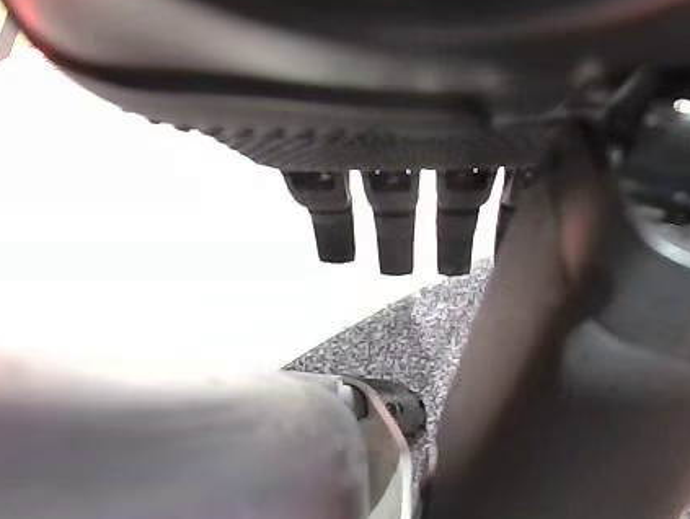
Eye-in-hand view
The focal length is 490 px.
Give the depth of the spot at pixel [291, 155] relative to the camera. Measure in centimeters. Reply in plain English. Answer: From the viewpoint of this photo, the spot at pixel [291, 155] is 8.5 cm away.
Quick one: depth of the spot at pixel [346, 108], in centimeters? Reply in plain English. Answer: Looking through the camera, the spot at pixel [346, 108] is about 6.3 cm away.
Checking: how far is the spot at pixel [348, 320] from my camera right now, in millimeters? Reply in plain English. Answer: The spot at pixel [348, 320] lies at roughly 508 mm from the camera.
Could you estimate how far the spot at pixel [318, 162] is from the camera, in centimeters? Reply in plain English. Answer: The spot at pixel [318, 162] lies at roughly 8.8 cm from the camera.
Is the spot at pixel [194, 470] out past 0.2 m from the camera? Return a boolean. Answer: false
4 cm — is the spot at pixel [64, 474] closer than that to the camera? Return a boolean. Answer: false
